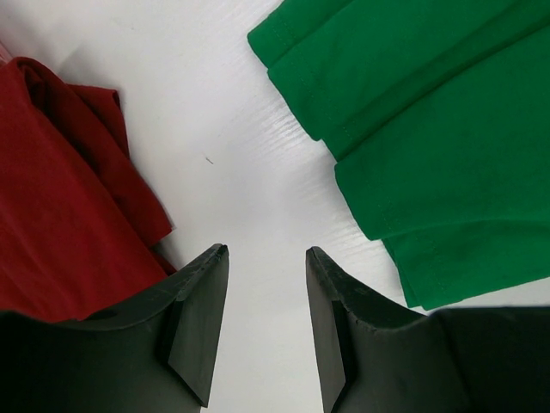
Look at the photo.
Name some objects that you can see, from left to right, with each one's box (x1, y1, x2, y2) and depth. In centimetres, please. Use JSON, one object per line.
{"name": "red cloth", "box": [0, 58, 171, 322], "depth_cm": 22.5}
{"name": "green cloth", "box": [248, 0, 550, 309], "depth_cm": 16.1}

